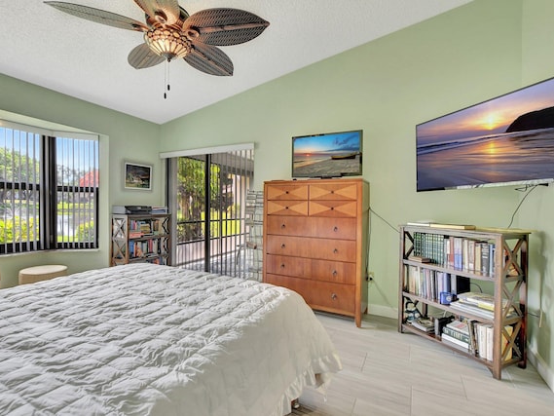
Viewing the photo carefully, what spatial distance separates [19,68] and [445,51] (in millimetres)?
4199

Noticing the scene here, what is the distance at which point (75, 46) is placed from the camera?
2.39 m

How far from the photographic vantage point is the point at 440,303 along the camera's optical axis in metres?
2.36

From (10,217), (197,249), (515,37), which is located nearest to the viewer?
(515,37)

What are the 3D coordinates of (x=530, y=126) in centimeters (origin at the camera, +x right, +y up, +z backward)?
(166, 54, -189)

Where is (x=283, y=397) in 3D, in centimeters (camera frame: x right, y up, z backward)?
(3, -85, -124)

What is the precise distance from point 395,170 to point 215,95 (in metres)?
2.53

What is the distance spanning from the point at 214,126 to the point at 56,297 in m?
3.03

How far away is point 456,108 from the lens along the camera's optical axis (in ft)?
8.90

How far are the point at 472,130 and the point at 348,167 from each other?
3.85ft

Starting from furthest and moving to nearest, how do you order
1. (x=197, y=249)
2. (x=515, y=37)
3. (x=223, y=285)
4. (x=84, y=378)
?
(x=197, y=249), (x=515, y=37), (x=223, y=285), (x=84, y=378)

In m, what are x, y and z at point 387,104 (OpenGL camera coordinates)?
(1.17, 1.11, -3.00)

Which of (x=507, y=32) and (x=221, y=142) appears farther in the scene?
(x=221, y=142)

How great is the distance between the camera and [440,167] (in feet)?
8.19

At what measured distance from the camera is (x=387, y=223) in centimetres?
302

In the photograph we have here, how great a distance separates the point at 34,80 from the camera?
285cm

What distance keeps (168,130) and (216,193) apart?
132 cm

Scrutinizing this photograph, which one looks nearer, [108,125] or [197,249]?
[108,125]

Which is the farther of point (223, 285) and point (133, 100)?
point (133, 100)

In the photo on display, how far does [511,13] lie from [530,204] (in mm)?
1683

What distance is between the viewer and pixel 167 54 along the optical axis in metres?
1.77

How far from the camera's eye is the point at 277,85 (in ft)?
11.7

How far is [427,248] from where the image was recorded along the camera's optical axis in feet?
8.38
